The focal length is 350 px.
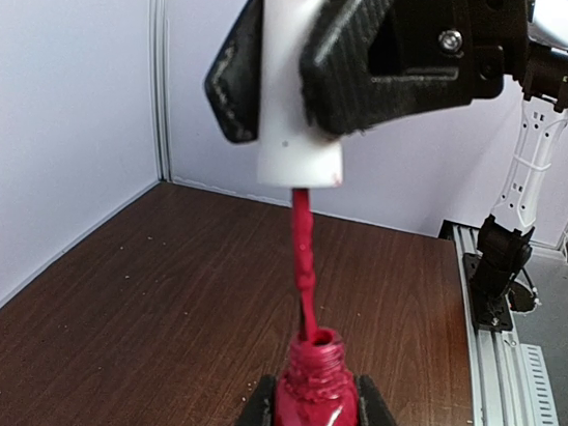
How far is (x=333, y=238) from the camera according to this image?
0.670 meters

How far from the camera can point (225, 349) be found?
43.1 centimetres

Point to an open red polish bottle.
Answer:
(315,407)

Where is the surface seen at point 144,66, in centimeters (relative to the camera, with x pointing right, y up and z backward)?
(-33.3, 34.1, -73.3)

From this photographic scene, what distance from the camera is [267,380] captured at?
0.267ft

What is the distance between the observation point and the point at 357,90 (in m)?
0.059

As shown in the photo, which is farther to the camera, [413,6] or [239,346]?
[239,346]

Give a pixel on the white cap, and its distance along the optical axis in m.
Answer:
(286, 107), 0.058 m

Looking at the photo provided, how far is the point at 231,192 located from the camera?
0.873m

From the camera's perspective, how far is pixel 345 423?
0.067 meters

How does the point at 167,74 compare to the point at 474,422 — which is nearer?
the point at 474,422

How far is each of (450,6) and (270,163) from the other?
2.82 inches

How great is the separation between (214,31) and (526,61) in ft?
2.409

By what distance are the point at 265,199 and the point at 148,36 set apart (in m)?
0.487

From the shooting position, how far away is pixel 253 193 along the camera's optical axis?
0.852m

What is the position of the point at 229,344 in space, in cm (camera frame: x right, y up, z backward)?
(-7.4, -17.4, -43.9)

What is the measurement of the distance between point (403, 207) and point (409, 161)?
0.366ft

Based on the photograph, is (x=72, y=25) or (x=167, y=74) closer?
(x=72, y=25)

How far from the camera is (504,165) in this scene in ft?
2.071
